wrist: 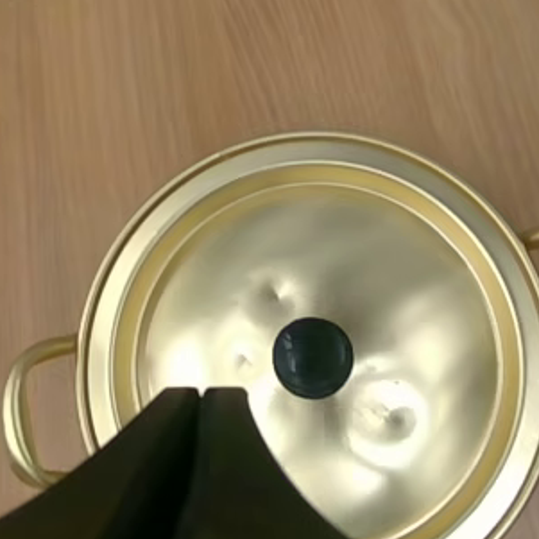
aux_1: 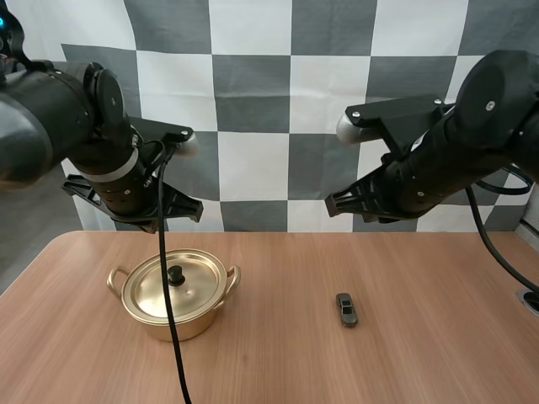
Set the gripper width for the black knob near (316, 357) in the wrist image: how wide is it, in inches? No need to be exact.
Around 1 inch
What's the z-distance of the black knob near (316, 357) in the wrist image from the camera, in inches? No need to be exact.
Around 9 inches
